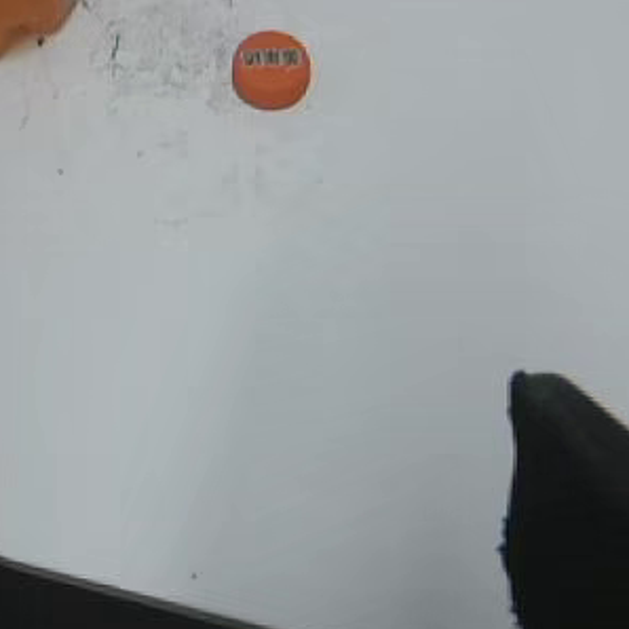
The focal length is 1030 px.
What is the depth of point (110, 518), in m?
0.305
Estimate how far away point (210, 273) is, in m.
0.344
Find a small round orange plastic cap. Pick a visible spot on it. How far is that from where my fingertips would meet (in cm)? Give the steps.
Where the fingertips would meet: at (250, 464), depth ~ 12.1 cm
Small round orange plastic cap: at (271, 64), depth ~ 37.2 cm
Forward = object depth - fingertip depth = 37.2 - 12.1 = 25.1 cm
Right of the fingertips ~ 0.5 cm
Down from the fingertips ~ -9.1 cm
Total distance = sqrt(forward**2 + right**2 + down**2) = sqrt(25.1**2 + 0.5**2 + (-9.1)**2) = 26.7 cm
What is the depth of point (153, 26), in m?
0.393
